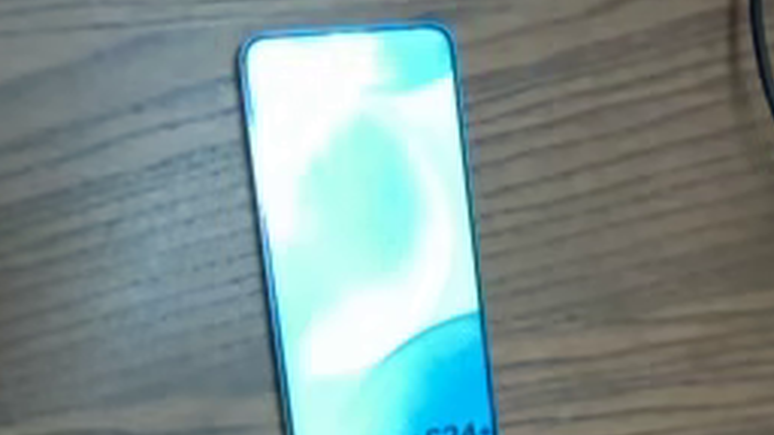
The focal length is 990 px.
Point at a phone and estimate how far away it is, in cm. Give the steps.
Pixel: (355, 119)
Edge pixels: (266, 270), (476, 246)
Apparent span = √((476 − 266)² + (270 − 246)²) = 211 px
Real span ≈ 7.5 cm
Depth = focal length × real span ÷ apparent span = 990 × 7.5 ÷ 211 = 35.2 cm
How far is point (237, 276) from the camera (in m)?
0.333
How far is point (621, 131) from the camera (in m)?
0.370
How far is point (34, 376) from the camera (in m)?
0.316
